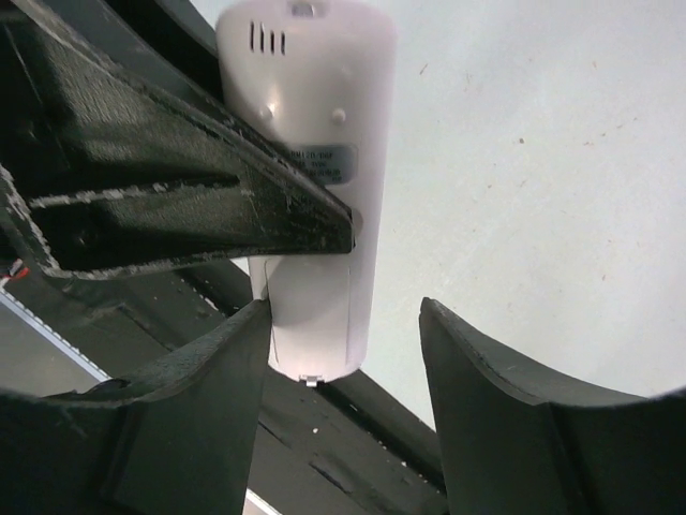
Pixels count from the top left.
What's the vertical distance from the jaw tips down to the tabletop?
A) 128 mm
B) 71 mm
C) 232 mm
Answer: C
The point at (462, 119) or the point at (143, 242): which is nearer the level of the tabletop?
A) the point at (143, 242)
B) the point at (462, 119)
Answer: B
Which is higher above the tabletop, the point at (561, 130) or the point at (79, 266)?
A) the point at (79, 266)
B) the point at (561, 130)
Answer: A
